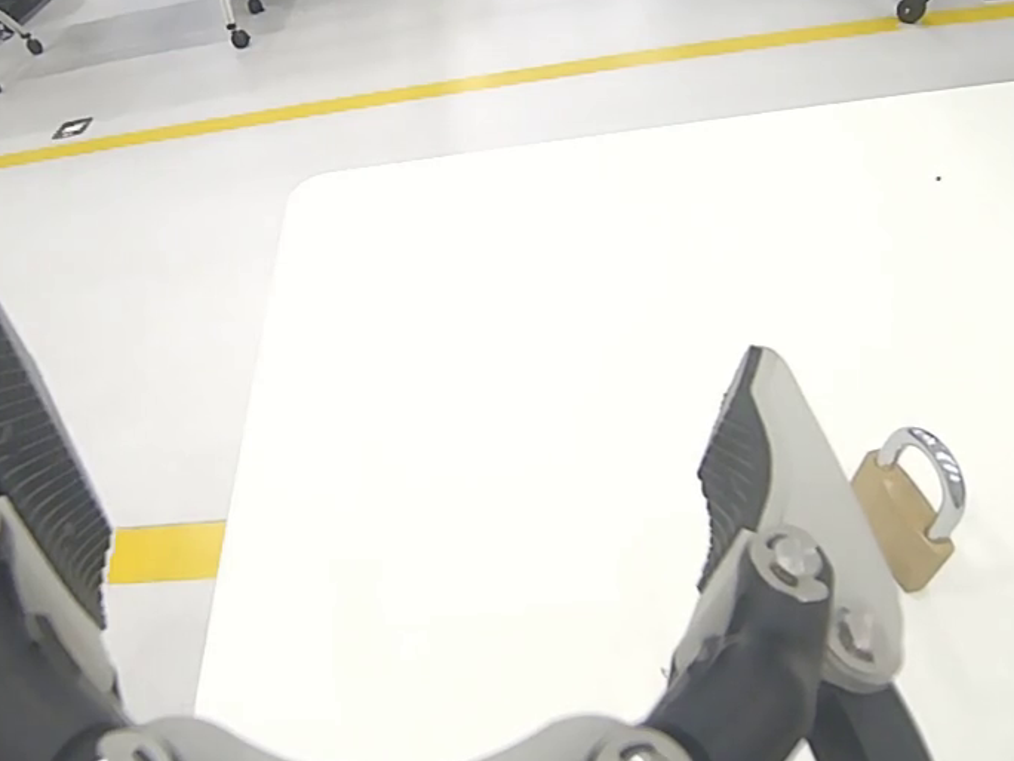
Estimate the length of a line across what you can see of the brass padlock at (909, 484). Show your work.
Actual size ≈ 4.7 cm
Edge pixels: (888, 439), (944, 561)
Size in the image = √((944 − 888)² + (561 − 439)²) = 134 px
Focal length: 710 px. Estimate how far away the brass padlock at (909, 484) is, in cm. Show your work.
Distance from the camera = focal length × actual size ÷ size in the image = 710 × 4.7 ÷ 134 = 24.9 cm
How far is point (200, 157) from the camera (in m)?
2.082
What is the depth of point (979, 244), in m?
0.376
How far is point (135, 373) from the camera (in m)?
1.485
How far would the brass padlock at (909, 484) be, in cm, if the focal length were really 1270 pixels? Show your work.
Distance from the camera = focal length × actual size ÷ size in the image = 1270 × 4.7 ÷ 134 = 44.5 cm
